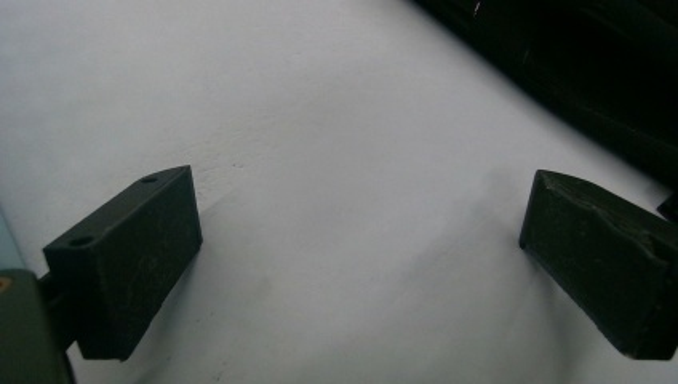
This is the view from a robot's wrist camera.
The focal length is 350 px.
**Question:** Camera-to-spot at pixel x=504, y=52 range, in cm?
**Answer:** 12.9 centimeters

**Question:** Which object, the spot at pixel x=293, y=327 or the spot at pixel x=453, y=128, has more distance to the camera?
**Answer:** the spot at pixel x=453, y=128

**Question:** Distance between the spot at pixel x=504, y=220 and the spot at pixel x=504, y=52 please
(Unit: cm)
**Answer:** 6.7 centimeters

**Question:** Does the gap between the lens and the spot at pixel x=59, y=80 exceed 30 centimeters?
**Answer:** no

**Question:** What distance is there between the spot at pixel x=59, y=80 and the spot at pixel x=482, y=68, in cm?
**Answer:** 15.4 centimeters

**Question:** Distance, the spot at pixel x=522, y=184 to the spot at pixel x=453, y=128, in cm?
**Answer:** 2.8 centimeters

**Question:** Depth estimate for the spot at pixel x=482, y=68, please. (Unit: cm)
**Answer:** 13.0 centimeters

**Question:** The spot at pixel x=522, y=184 — depth, in cm?
**Answer:** 10.9 centimeters

